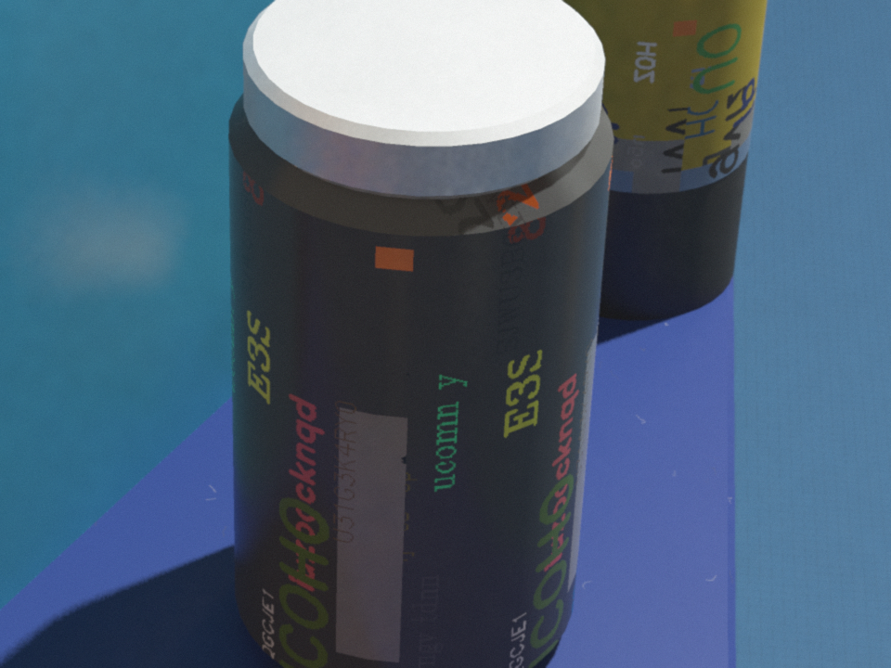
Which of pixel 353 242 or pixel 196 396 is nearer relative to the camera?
pixel 353 242

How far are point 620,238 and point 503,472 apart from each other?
159 millimetres

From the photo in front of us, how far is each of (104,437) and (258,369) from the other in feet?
0.292

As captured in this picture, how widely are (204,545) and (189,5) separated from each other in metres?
0.127

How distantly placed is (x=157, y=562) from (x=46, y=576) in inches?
1.01

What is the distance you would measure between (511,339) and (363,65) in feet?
0.199

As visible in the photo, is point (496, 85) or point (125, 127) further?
point (125, 127)

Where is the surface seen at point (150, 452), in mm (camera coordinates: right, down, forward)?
(-71, 29, 632)

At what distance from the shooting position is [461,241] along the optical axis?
1.625ft

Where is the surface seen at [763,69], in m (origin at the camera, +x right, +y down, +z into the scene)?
(0.290, -0.242, 2.388)

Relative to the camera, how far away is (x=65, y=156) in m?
0.556

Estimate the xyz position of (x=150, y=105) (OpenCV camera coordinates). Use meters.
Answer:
(-0.065, -0.051, 0.580)

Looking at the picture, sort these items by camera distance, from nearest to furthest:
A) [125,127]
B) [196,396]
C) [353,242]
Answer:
[353,242] → [125,127] → [196,396]

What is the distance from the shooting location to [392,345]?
0.509 meters

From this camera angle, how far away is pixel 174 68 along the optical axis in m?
0.584

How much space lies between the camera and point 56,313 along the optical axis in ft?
1.879

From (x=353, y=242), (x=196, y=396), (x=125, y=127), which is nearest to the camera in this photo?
(x=353, y=242)

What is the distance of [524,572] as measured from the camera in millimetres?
554

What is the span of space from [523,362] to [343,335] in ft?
0.121

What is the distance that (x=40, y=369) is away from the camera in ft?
1.885

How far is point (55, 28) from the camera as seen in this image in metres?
0.537

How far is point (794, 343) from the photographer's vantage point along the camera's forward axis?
2039 millimetres

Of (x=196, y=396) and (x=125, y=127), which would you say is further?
(x=196, y=396)
